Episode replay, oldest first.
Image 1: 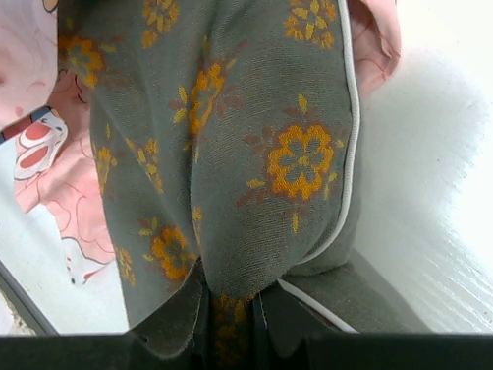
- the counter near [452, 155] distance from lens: 17 cm
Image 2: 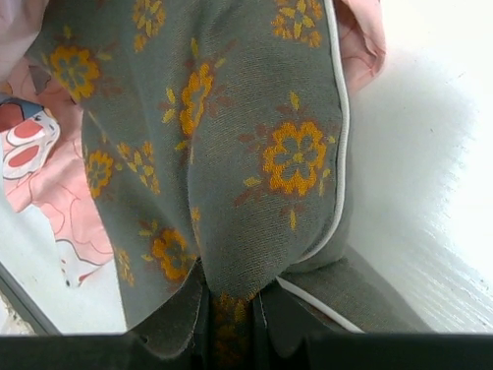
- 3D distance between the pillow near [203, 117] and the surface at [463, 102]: 12 cm
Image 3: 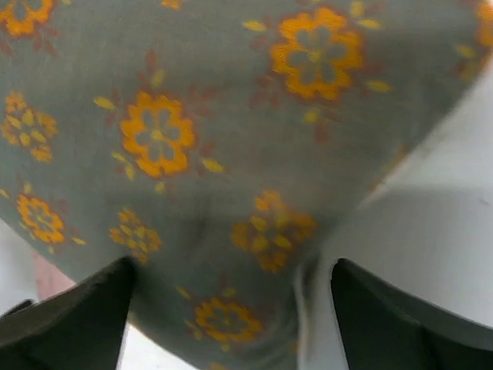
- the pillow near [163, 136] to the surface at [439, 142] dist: 9 cm
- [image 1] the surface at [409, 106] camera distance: 18 cm
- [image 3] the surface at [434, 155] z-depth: 13 cm
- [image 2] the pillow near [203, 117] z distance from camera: 13 cm
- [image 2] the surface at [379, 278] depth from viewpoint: 19 cm
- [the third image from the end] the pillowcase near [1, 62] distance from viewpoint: 18 cm
